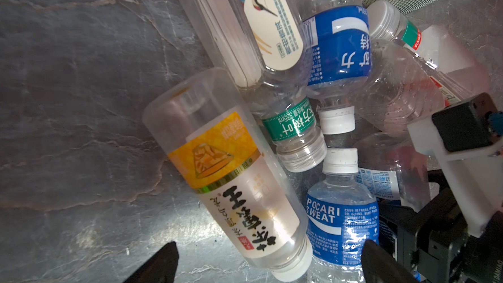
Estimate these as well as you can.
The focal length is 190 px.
Input: If rows were numbered upward starting from the bottom edge, which of the Pocari Sweat bottle at (338, 223) or the yellow-labelled bottle at (224, 174) would be in a higher-numbered row?
a. the yellow-labelled bottle
b. the Pocari Sweat bottle
Output: a
Input: If the camera were centred on the Pocari Sweat bottle at (338, 223) and should pan to centre the yellow-labelled bottle at (224, 174), which pan direction would be an error, left or right?
a. left
b. right
Output: b
Input: Which appears later when sweeping across the photo from right to left, the Pocari Sweat bottle at (338, 223) or the yellow-labelled bottle at (224, 174)?
a. the yellow-labelled bottle
b. the Pocari Sweat bottle
Output: a
